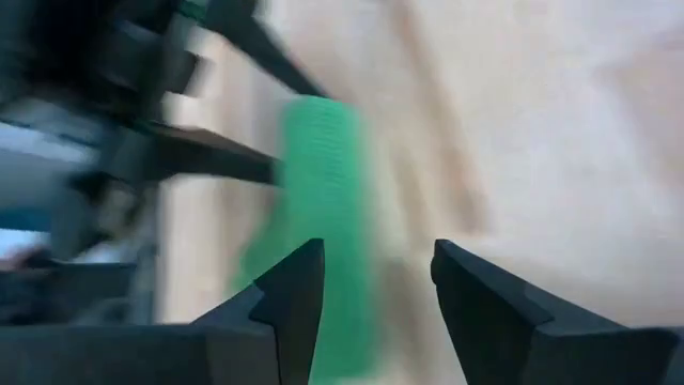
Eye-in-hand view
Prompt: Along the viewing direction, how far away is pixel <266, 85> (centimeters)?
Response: Approx. 23 cm

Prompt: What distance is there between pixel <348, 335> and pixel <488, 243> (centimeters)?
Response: Approx. 6 cm

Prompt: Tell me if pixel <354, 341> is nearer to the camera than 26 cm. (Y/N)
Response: Y

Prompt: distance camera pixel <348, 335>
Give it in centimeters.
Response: Approx. 13 cm

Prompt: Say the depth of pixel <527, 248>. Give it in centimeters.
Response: Approx. 10 cm

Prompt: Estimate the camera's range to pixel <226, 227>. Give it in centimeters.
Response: Approx. 23 cm

